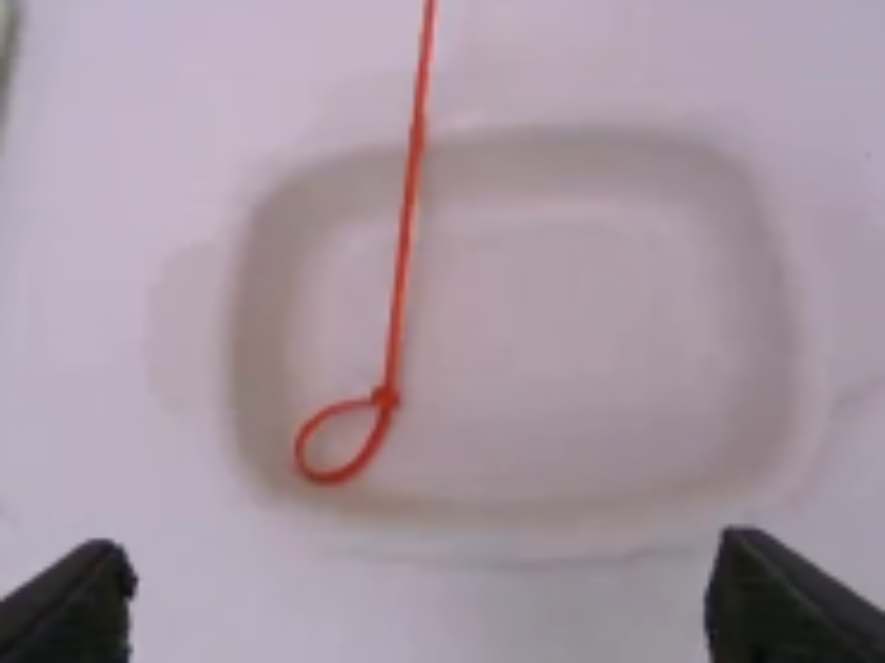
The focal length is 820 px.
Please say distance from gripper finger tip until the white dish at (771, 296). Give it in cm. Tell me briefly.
Estimated at 20.7 centimetres.
